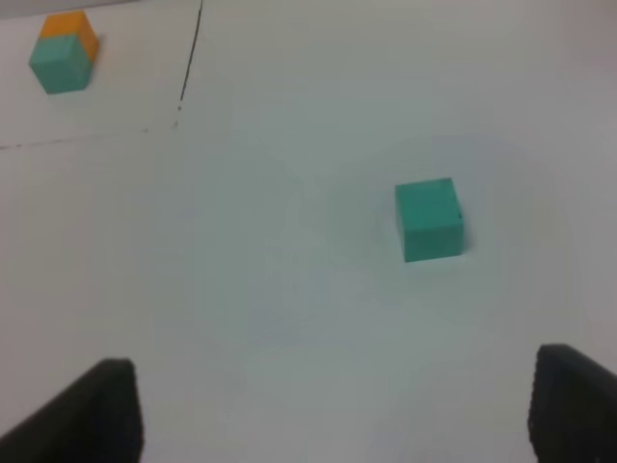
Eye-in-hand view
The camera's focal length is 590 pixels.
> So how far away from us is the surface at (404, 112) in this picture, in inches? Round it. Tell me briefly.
Roughly 20 in from the viewpoint.
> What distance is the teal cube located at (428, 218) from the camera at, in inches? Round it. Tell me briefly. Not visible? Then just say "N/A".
Approximately 16 in.
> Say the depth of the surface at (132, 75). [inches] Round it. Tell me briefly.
24 in from the camera.
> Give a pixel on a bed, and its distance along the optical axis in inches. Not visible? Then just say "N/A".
N/A
